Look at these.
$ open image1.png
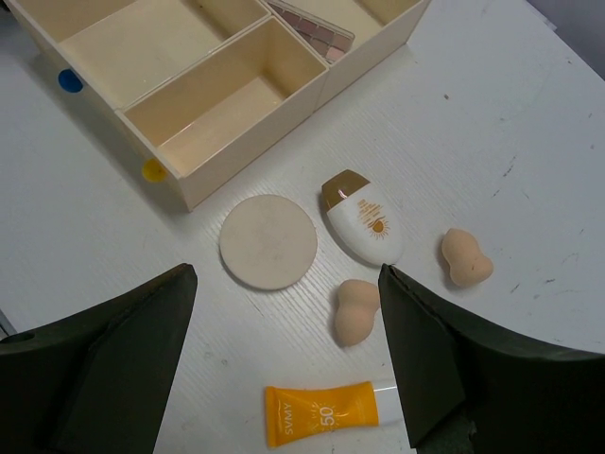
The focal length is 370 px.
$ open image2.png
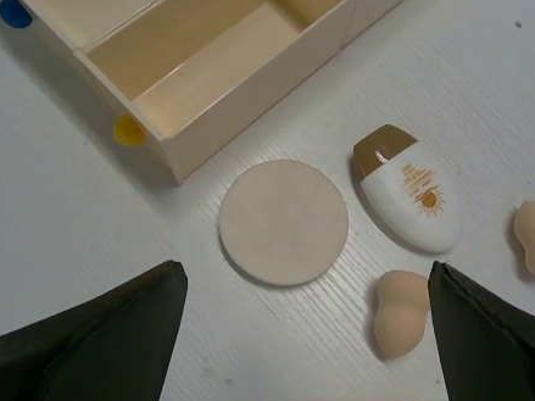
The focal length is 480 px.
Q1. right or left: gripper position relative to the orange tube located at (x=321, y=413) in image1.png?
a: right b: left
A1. b

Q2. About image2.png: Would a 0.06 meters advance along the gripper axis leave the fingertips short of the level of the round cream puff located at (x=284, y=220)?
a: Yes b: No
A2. a

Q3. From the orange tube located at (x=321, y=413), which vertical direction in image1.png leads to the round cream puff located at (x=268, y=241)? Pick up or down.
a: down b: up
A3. b

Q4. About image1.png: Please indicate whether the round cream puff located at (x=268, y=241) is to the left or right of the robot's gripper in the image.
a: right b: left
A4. b

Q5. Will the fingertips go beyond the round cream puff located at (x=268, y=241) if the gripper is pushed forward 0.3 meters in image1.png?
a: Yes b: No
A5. a

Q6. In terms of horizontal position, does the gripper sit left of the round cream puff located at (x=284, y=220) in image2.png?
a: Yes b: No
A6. b

